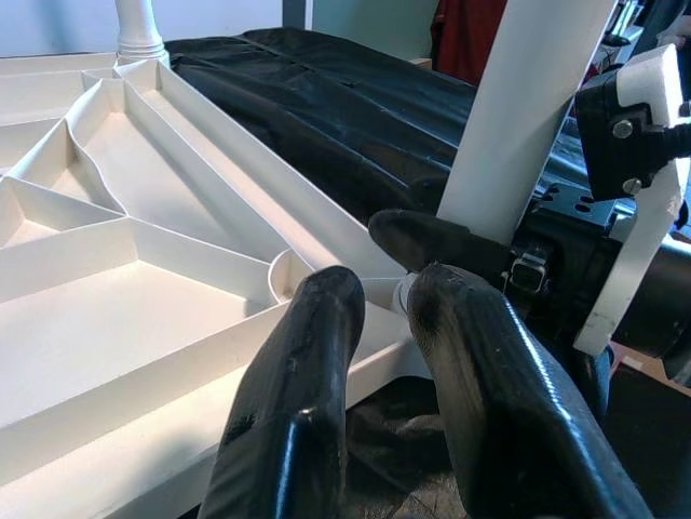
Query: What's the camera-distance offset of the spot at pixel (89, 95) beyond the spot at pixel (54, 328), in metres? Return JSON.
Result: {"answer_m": 0.162}
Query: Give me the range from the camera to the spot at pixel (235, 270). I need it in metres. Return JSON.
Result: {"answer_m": 0.223}
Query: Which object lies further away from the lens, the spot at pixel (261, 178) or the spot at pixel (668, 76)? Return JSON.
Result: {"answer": "spot at pixel (261, 178)"}
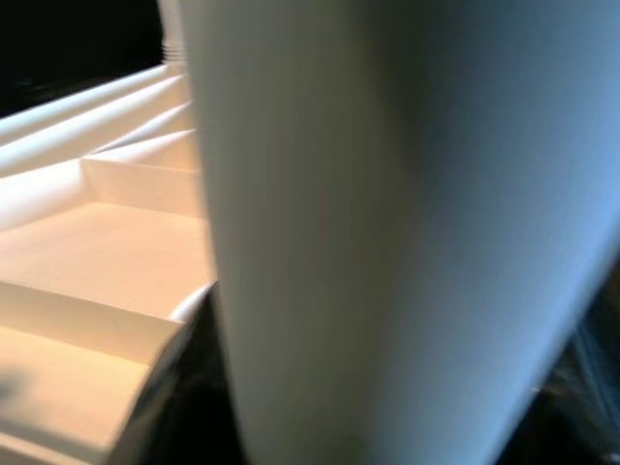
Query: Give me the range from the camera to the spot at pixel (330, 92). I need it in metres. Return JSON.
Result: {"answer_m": 0.047}
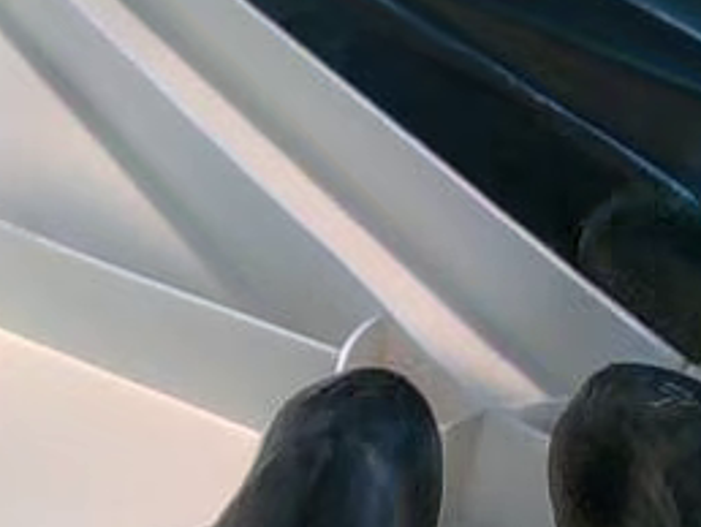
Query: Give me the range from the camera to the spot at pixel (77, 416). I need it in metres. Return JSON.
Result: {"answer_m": 0.222}
